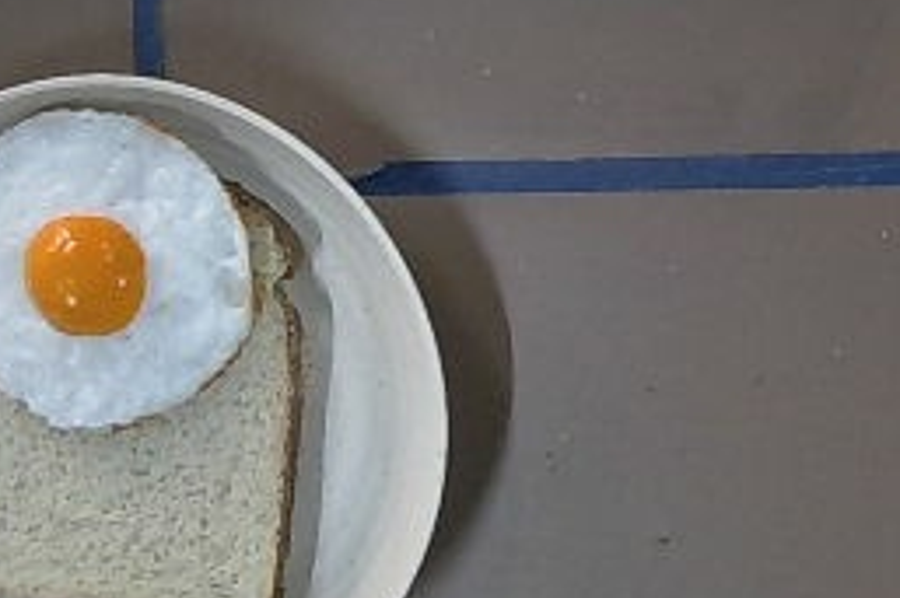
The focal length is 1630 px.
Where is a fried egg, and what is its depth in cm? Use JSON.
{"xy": [96, 257], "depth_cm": 45.8}
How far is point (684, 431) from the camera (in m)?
0.47
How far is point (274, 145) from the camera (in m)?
0.46
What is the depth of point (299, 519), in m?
0.48
